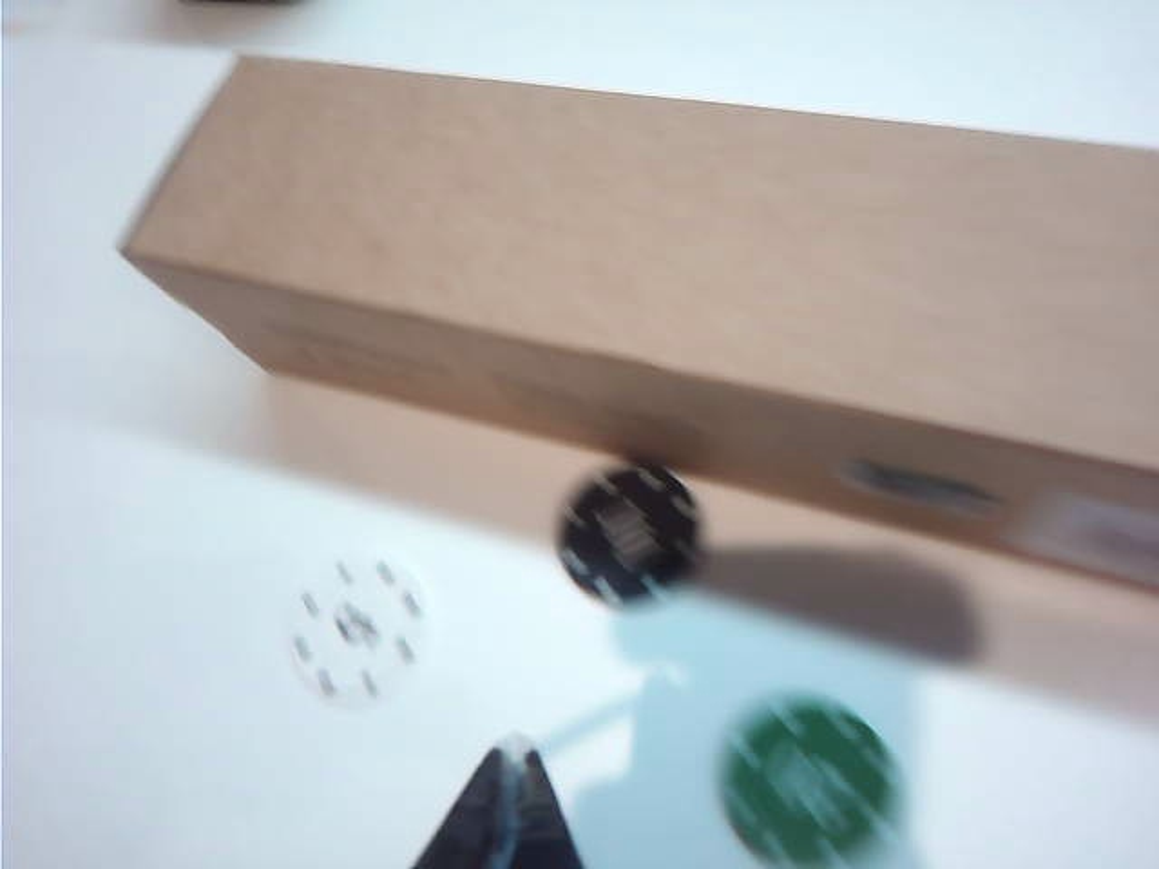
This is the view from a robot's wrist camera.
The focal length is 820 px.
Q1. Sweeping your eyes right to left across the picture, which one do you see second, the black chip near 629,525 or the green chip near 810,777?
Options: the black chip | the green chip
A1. the black chip

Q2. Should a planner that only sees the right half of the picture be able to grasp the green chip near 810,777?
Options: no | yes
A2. yes

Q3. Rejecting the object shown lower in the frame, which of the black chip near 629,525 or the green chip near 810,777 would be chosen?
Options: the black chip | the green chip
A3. the black chip

